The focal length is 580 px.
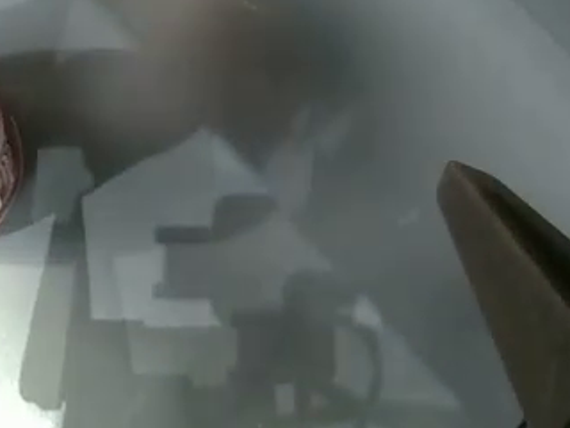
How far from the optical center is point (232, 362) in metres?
0.199

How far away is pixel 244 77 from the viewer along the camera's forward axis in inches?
9.17

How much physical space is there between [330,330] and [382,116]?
3.68 inches

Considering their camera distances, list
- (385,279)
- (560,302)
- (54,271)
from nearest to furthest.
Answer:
(560,302)
(54,271)
(385,279)

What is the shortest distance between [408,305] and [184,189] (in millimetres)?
95

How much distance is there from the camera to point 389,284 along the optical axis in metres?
0.232

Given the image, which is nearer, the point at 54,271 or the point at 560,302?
the point at 560,302

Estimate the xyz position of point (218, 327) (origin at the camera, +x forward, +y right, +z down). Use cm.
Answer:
(20.0, -2.3, 3.9)

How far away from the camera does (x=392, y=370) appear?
222mm

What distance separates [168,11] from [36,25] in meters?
0.053

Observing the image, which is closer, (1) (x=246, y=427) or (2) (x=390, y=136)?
(1) (x=246, y=427)

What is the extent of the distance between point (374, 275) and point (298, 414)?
60mm

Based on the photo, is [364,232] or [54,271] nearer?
[54,271]

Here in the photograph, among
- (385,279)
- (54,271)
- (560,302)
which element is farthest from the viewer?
(385,279)

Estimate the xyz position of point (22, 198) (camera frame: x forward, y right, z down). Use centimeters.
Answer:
(18.5, -8.9, -0.5)

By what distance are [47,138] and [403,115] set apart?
147mm

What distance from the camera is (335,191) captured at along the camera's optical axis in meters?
0.234

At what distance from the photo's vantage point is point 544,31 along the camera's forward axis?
0.272 meters

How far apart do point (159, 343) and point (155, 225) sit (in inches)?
1.60

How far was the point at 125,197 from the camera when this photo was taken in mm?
200

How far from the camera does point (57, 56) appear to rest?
0.204 metres

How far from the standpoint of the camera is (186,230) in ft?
0.674

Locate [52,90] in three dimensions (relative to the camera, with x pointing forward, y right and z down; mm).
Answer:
(200, -84, -45)
